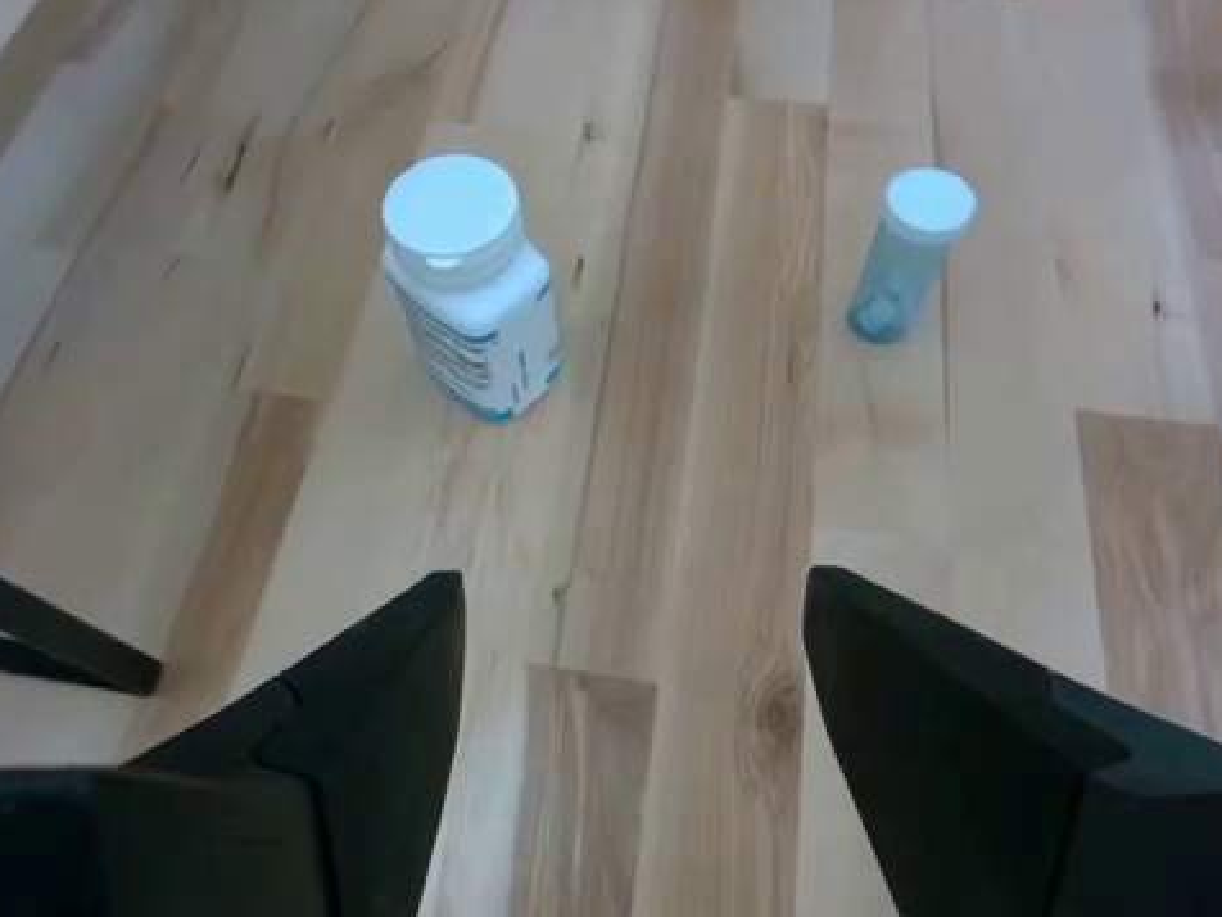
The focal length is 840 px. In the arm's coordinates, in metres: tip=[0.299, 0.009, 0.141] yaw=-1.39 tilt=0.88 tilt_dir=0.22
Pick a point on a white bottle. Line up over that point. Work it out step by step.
White bottle: pixel (465, 270)
Spot straight below the gripper: (619, 790)
Offset right in the picture ~ -0.039 m
Offset up in the picture ~ 0.125 m
Picture right, in the arm's axes = (cos(yaw), sin(yaw)) = (cos(-1.39), sin(-1.39)) = (0.180, -0.984)
Picture up, in the arm's axes = (-sin(yaw), cos(yaw)) = (0.984, 0.180)
Move = offset right * picture right + offset up * picture up = -0.039 * (0.180, -0.984) + 0.125 * (0.984, 0.180) = (0.116, 0.061) m
Target = tip + move = (0.299, 0.009) + (0.116, 0.061) = (0.415, 0.070) m
Length of the move = sqrt(0.116**2 + 0.061**2) = 0.131 m
Lined up already (within 0.02 m)? 0.131 >= 0.02, so no
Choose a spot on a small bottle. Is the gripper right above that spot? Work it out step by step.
Small bottle: pixel (928, 211)
Spot straight below the gripper: (619, 790)
Offset right in the picture ~ 0.099 m
Offset up in the picture ~ 0.154 m
Picture right, in the arm's axes = (cos(yaw), sin(yaw)) = (cos(-1.39), sin(-1.39)) = (0.180, -0.984)
Picture up, in the arm's axes = (-sin(yaw), cos(yaw)) = (0.984, 0.180)
Move = offset right * picture right + offset up * picture up = 0.099 * (0.180, -0.984) + 0.154 * (0.984, 0.180) = (0.169, -0.070) m
Target = tip + move = (0.299, 0.009) + (0.169, -0.070) = (0.468, -0.061) m
Length of the move = sqrt(0.169**2 + (-0.070)**2) = 0.183 m
Lined up (within 0.02 m)? 0.183 >= 0.02, so no
